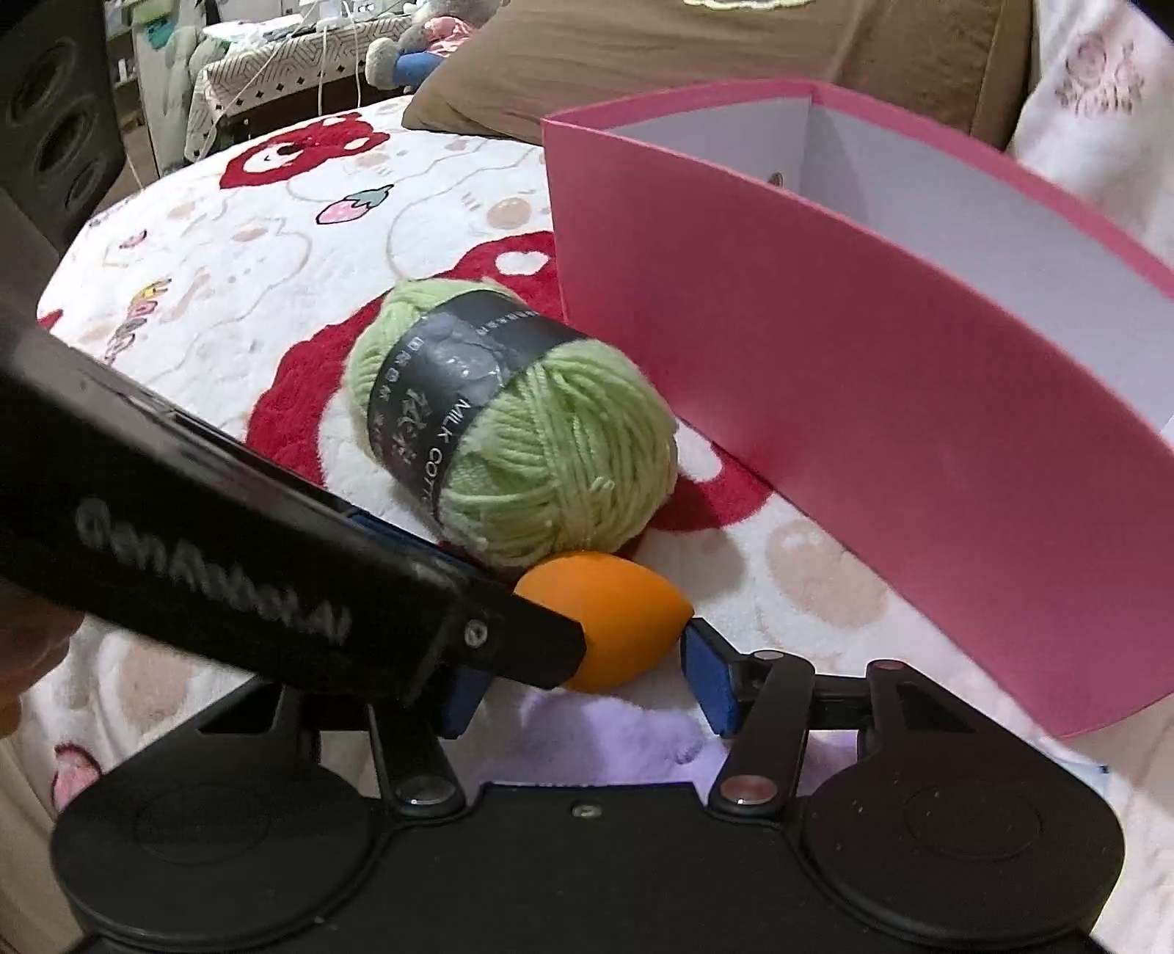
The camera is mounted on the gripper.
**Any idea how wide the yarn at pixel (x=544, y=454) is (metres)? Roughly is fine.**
0.07 metres

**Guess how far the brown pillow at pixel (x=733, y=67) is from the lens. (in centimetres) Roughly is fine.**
28 centimetres

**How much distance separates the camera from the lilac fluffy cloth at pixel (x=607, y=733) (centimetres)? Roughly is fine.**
14 centimetres

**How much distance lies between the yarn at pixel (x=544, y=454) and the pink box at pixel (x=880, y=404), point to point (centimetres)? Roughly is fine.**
9 centimetres

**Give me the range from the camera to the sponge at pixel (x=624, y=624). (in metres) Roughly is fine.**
0.12 metres

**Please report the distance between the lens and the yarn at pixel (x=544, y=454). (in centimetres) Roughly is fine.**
14 centimetres

